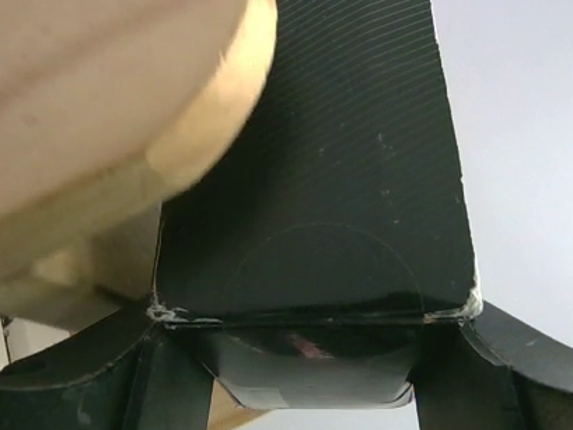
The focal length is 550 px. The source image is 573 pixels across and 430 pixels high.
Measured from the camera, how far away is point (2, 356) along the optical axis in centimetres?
36.3

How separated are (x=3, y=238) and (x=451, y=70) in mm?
589

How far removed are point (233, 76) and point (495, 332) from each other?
0.057 meters

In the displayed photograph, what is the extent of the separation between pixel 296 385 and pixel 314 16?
0.075 m

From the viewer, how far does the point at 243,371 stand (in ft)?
0.357

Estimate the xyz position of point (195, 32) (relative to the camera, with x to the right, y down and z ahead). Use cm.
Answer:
(-1.3, -2.5, 7.6)

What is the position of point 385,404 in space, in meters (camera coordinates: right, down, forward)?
(0.023, 0.044, 0.128)

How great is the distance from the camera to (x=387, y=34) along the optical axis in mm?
101

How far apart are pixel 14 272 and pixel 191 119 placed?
0.120ft

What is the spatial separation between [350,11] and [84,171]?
0.060 metres

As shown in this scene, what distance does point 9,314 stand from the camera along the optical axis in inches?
3.77

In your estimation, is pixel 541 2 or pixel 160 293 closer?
pixel 160 293

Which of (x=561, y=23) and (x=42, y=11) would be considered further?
(x=561, y=23)

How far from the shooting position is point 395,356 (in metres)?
0.098

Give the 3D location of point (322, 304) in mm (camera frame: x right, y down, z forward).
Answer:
(6, 14, 84)

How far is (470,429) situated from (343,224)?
0.037m

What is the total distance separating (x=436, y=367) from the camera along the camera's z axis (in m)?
0.106

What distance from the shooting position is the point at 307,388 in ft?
0.383

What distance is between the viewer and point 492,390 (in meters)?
0.072

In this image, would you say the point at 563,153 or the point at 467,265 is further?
the point at 563,153

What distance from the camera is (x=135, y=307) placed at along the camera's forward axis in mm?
104
